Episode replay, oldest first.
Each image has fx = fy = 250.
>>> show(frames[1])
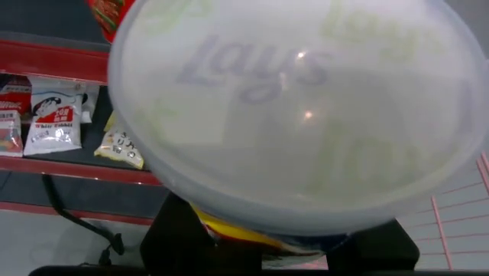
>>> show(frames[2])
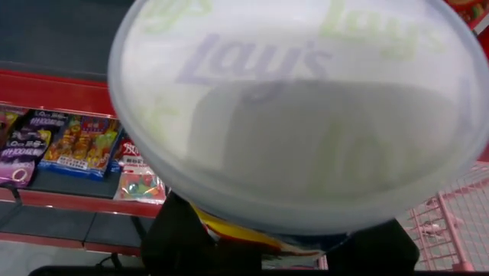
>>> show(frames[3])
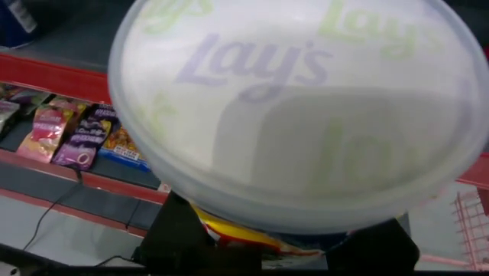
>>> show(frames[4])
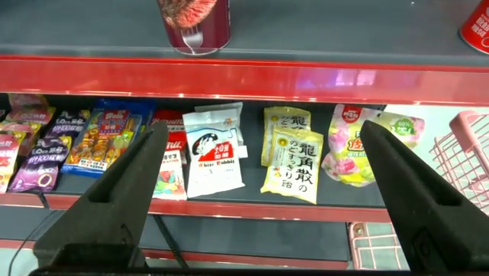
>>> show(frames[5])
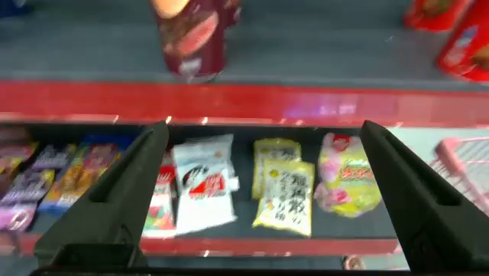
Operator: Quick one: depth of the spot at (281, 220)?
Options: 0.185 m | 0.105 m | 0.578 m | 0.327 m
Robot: 0.578 m
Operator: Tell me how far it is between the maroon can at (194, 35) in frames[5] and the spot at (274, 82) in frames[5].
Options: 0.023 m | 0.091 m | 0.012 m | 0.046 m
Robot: 0.091 m
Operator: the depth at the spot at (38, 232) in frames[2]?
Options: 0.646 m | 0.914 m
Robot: 0.914 m
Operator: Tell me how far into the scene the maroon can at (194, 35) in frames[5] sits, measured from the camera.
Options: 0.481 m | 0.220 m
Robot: 0.220 m
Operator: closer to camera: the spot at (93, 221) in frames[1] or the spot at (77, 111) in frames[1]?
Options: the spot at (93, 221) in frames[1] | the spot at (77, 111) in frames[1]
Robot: the spot at (77, 111) in frames[1]
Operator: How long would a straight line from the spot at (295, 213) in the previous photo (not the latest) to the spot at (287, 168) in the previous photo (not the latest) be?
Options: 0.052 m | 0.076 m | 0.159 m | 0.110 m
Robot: 0.110 m
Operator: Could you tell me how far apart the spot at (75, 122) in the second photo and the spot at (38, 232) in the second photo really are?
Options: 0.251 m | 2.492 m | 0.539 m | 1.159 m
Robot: 0.539 m
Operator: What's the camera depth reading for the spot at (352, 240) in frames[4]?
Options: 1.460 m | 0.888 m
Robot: 0.888 m
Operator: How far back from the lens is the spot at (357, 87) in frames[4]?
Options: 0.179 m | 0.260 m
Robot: 0.260 m
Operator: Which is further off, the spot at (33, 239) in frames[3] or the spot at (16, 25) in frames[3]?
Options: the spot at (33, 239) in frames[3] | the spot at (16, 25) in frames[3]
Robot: the spot at (33, 239) in frames[3]
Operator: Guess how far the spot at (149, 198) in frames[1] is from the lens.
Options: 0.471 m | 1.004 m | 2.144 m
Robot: 1.004 m
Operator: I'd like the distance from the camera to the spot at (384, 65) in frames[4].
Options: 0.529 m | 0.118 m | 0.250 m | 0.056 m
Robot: 0.250 m
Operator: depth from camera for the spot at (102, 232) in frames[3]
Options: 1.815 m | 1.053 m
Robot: 1.053 m
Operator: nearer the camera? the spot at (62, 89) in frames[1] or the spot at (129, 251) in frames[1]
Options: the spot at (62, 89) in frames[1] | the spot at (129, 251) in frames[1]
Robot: the spot at (62, 89) in frames[1]
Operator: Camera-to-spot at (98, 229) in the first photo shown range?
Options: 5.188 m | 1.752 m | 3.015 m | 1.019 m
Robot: 1.019 m
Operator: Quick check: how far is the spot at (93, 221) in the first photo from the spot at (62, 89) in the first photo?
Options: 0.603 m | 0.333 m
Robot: 0.603 m
